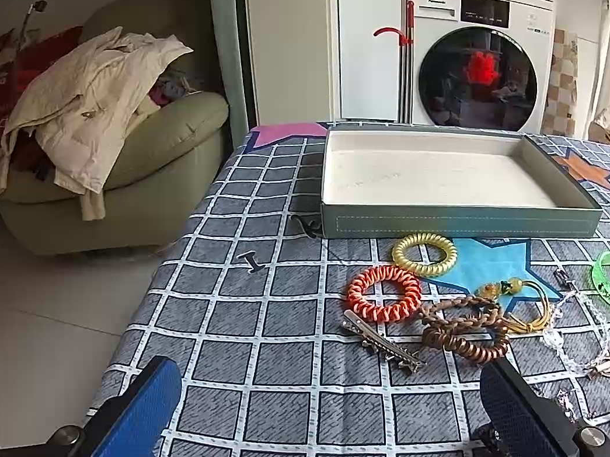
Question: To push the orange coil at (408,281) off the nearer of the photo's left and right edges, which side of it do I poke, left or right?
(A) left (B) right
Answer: A

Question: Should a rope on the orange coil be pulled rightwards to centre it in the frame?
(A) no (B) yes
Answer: A

